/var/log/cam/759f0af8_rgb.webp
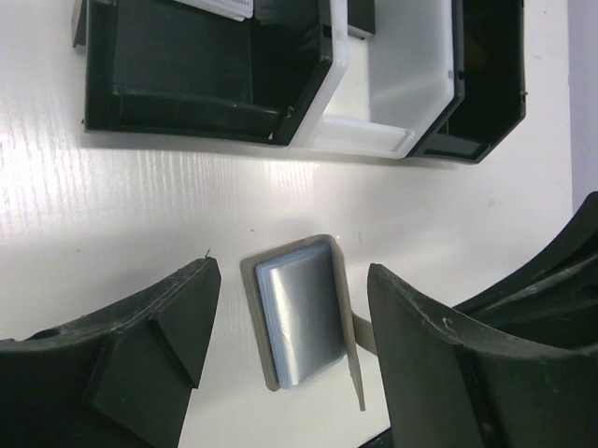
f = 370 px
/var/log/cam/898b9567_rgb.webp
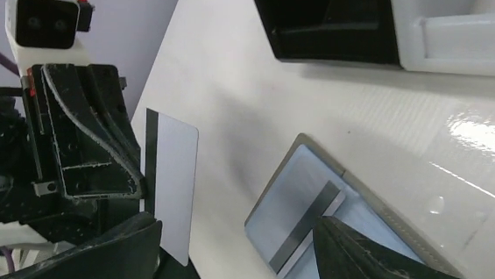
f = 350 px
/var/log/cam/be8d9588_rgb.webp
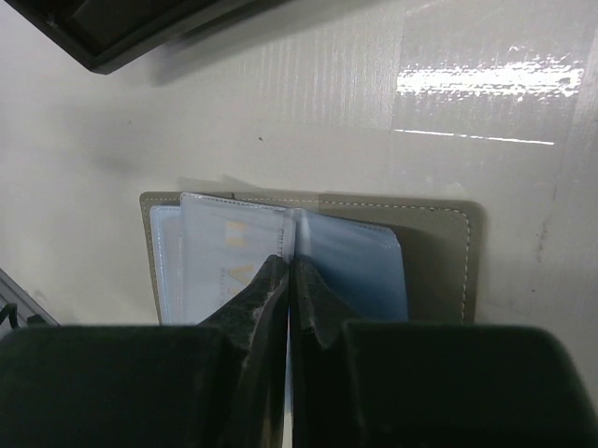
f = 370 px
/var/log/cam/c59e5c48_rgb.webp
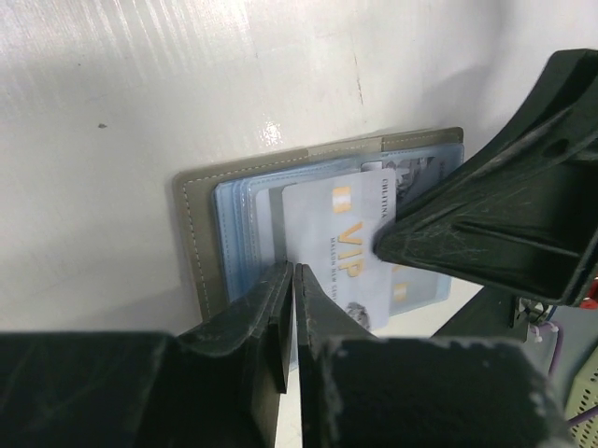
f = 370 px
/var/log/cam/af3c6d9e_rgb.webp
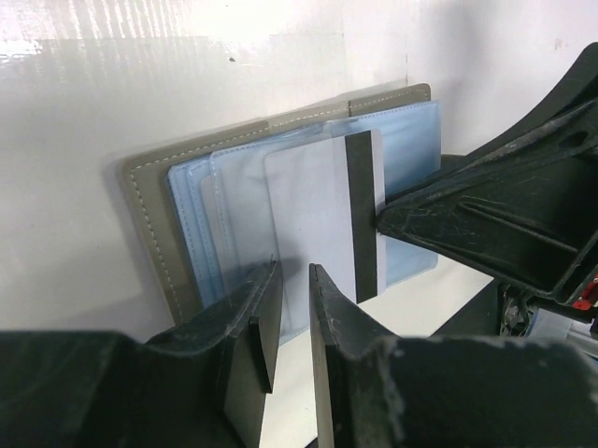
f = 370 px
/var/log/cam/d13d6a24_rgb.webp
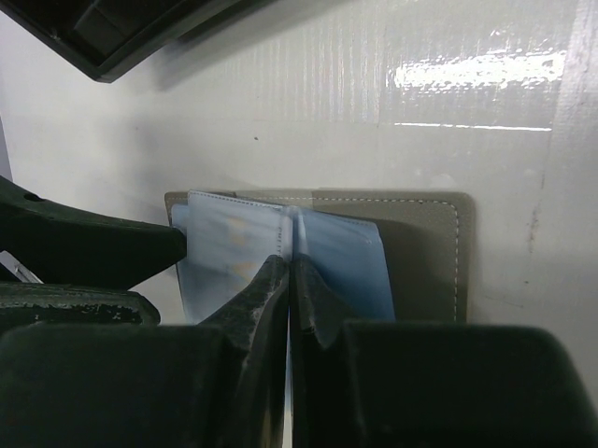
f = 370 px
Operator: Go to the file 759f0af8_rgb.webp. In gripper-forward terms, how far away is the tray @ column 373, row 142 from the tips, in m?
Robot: 0.151
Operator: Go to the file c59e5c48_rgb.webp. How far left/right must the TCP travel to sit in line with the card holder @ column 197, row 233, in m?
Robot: left 0.035
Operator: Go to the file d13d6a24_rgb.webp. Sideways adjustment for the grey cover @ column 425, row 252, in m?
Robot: right 0.044
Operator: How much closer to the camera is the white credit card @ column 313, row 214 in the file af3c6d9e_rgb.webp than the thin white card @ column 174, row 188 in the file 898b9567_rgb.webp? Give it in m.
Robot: 0.043
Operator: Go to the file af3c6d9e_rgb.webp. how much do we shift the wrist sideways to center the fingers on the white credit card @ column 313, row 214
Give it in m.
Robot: right 0.009
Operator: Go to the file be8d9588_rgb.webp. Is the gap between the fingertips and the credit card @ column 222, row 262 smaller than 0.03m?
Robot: no
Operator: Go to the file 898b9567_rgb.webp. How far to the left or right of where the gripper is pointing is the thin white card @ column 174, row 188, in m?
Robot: left 0.036
